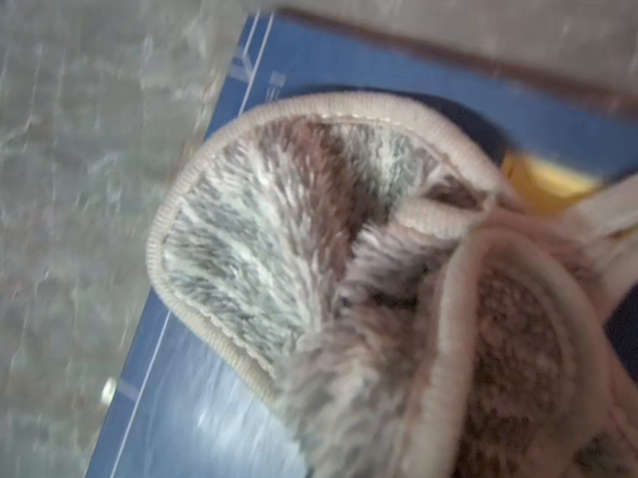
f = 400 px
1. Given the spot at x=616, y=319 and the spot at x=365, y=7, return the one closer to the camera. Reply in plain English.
The spot at x=616, y=319 is the nearer one.
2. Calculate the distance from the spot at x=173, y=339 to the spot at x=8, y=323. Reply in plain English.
9.1 centimetres or so.
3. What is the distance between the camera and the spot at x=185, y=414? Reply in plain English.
It's about 13.9 centimetres away.
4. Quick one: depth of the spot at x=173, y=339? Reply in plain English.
The camera is 14.1 centimetres from the spot at x=173, y=339.
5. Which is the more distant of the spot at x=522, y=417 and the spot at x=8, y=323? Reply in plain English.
The spot at x=8, y=323 lies farther out.
